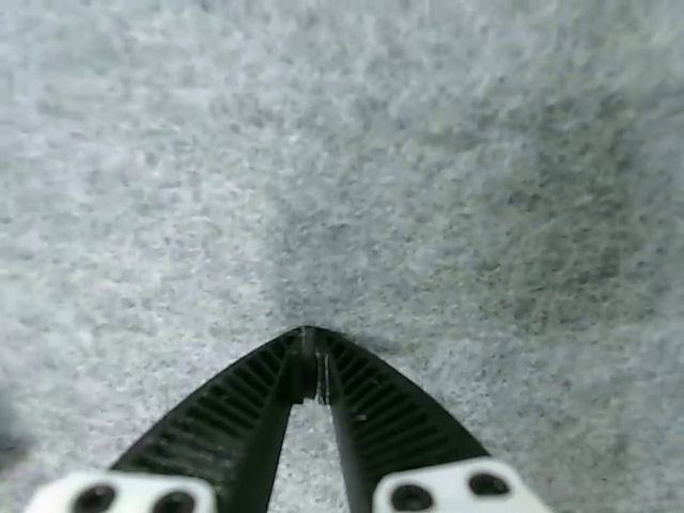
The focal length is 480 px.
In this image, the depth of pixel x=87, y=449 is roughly 136 mm.
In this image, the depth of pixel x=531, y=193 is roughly 97 mm.
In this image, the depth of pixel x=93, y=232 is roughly 104 mm.
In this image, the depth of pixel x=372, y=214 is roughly 100 mm.
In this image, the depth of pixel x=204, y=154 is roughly 95 mm.
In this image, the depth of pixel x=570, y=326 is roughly 112 mm.
